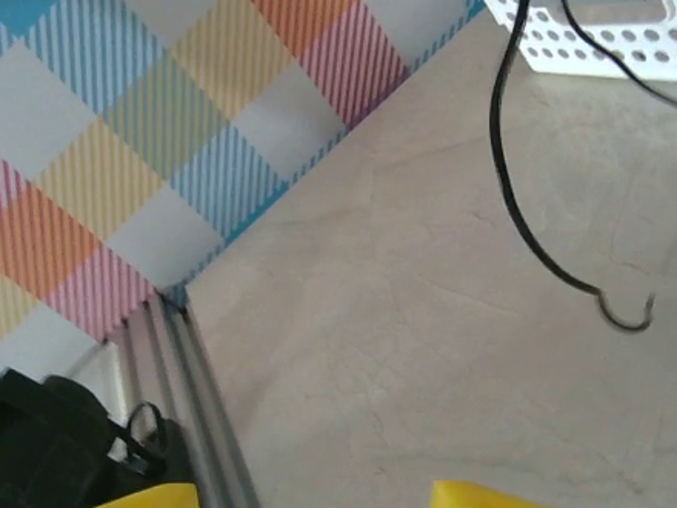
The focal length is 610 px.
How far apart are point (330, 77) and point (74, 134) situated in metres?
0.252

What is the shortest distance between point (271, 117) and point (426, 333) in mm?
337

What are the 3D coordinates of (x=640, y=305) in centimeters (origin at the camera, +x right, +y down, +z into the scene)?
(13.7, 2.4, 28.1)

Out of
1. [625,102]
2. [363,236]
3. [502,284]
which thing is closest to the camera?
[502,284]

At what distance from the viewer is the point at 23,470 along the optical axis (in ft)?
0.859

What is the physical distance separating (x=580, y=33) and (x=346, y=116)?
0.969 feet

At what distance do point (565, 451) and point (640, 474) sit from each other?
31 mm

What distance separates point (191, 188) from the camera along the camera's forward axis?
1.979 ft

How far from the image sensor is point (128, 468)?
1.081 ft

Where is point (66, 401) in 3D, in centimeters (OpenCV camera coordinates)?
(-13.5, 7.3, 28.9)

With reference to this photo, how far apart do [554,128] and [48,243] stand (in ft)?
1.497

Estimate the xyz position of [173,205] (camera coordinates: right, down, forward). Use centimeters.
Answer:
(-16.6, -4.8, 60.2)

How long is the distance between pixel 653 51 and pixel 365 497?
290 mm

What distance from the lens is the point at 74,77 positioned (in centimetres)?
52.6

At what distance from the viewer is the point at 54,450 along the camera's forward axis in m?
0.273

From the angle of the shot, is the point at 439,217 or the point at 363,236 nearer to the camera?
the point at 439,217

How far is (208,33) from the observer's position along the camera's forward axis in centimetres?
55.7

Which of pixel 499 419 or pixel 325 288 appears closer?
pixel 499 419

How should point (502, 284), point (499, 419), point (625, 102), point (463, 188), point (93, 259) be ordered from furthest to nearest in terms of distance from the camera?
point (93, 259) > point (463, 188) > point (625, 102) > point (502, 284) > point (499, 419)

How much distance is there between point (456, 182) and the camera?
433 mm

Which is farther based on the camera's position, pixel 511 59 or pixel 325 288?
pixel 511 59

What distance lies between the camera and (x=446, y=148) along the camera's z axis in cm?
46.9

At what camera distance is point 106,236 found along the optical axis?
23.13 inches
